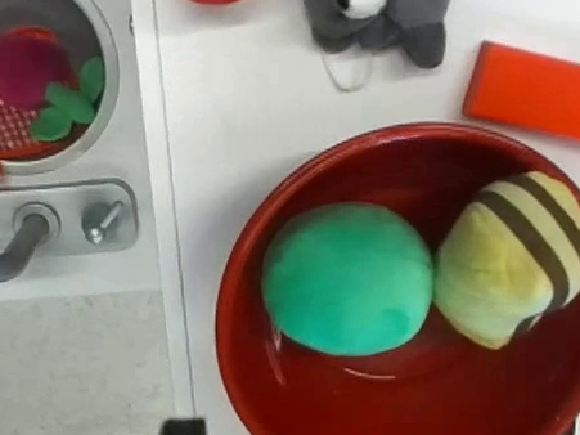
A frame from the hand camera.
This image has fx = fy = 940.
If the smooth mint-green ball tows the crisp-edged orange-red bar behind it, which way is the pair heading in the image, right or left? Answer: Left
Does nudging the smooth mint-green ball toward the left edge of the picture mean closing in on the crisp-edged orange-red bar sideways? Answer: No
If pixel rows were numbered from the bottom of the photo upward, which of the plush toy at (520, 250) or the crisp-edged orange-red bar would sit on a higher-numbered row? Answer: The crisp-edged orange-red bar
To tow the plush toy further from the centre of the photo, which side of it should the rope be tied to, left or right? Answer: Right
